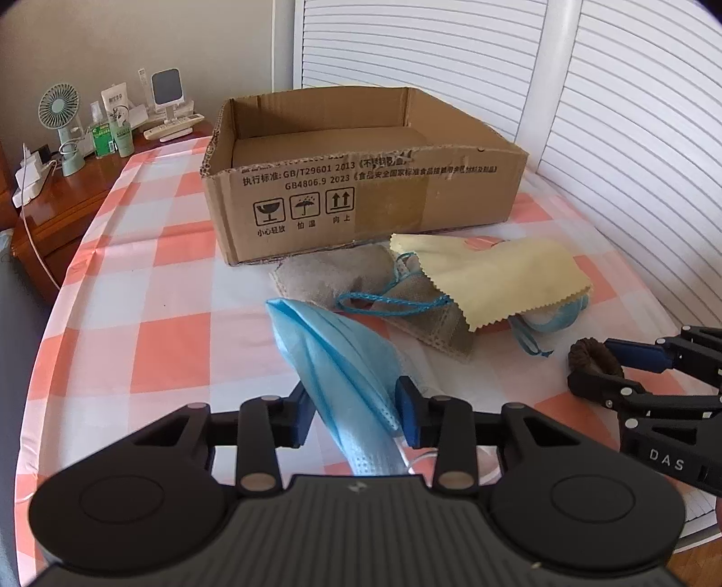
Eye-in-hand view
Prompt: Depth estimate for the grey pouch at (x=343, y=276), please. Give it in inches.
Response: Depth: 7.9 inches.

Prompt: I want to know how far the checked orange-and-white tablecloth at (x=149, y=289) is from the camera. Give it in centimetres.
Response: About 21.6 centimetres from the camera.

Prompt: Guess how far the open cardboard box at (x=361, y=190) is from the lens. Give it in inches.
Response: 8.6 inches, roughly.

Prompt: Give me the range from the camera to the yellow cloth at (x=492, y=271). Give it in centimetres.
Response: The camera is 17.6 centimetres from the yellow cloth at (x=492, y=271).

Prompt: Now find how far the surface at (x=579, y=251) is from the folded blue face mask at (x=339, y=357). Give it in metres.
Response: It comes to 0.279 metres.

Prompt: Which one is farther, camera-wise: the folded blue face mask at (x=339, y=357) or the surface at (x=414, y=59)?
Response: That's the surface at (x=414, y=59).

